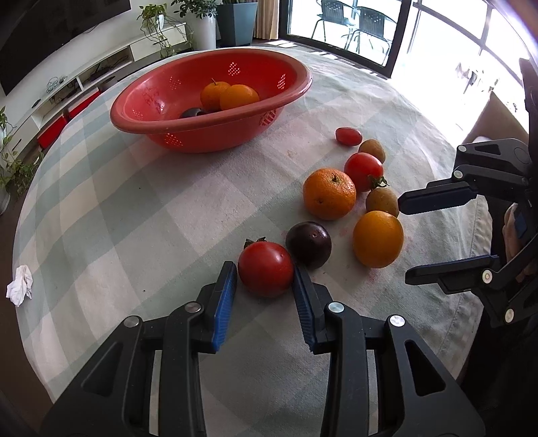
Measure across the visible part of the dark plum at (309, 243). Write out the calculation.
Actual size ~ 2.9 cm
Opposite edges: (295, 224), (324, 263)
Size in pixels = sqrt((324 - 295)**2 + (263 - 224)**2) = 49 px
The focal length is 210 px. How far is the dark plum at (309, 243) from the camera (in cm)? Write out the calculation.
Depth = focal length * actual size / size in pixels = 210 * 2.9 / 49 = 12.4 cm
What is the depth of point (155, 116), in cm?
19.4
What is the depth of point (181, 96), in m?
0.219
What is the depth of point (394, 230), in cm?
10.8
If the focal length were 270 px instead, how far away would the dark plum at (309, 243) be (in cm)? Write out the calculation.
Depth = focal length * actual size / size in pixels = 270 * 2.9 / 49 = 16.0 cm
